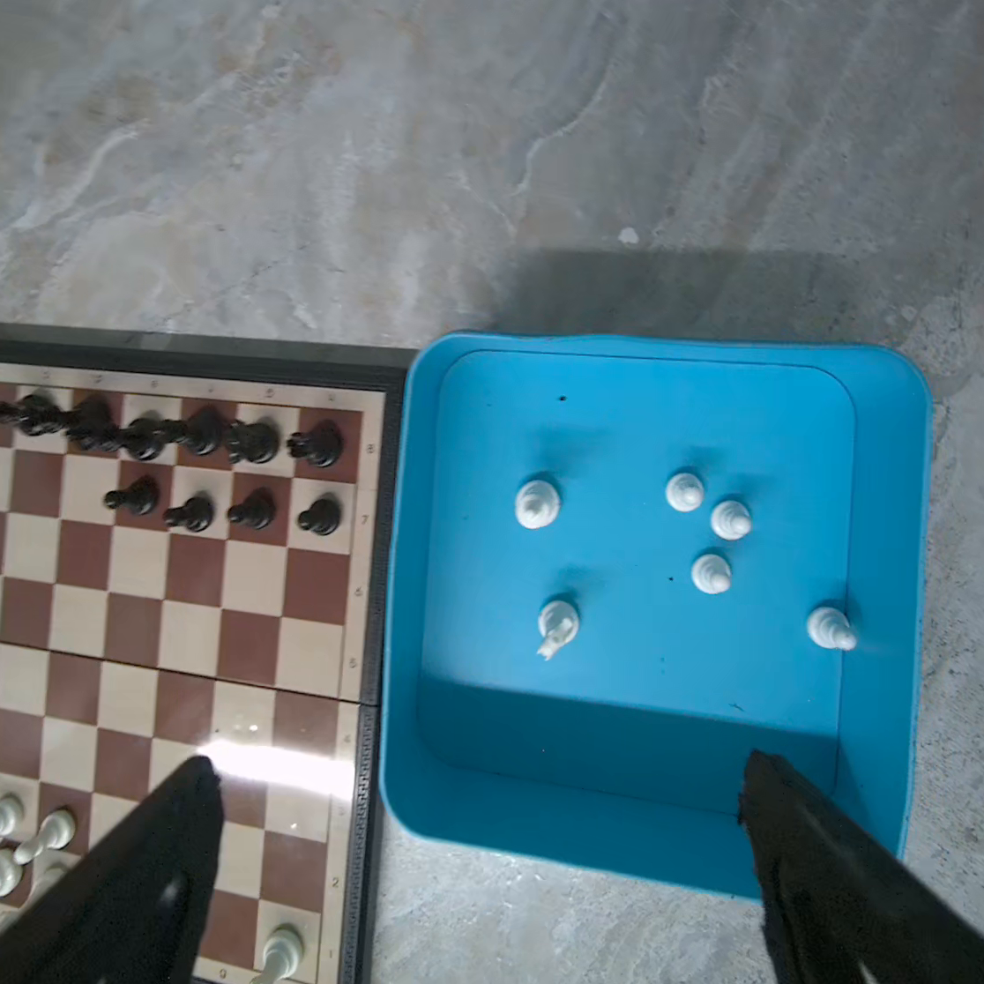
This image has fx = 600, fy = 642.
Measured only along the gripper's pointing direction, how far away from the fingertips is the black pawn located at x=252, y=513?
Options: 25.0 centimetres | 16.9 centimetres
16.9 centimetres

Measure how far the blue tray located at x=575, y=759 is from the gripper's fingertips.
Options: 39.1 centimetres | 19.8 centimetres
19.8 centimetres

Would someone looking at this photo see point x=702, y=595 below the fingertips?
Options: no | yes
no

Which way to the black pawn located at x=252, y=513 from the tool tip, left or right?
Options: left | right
left

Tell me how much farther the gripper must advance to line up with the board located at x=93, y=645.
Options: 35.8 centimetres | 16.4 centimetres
16.4 centimetres

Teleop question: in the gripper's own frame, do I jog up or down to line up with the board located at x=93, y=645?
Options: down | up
down

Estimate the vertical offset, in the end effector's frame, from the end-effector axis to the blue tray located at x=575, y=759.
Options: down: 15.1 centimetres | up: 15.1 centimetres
down: 15.1 centimetres

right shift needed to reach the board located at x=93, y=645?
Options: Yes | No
No

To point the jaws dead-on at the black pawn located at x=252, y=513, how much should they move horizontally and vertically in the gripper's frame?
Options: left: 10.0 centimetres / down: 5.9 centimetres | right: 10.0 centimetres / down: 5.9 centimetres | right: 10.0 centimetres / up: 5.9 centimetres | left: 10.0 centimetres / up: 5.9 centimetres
left: 10.0 centimetres / down: 5.9 centimetres

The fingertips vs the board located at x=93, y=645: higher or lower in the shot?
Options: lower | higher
lower

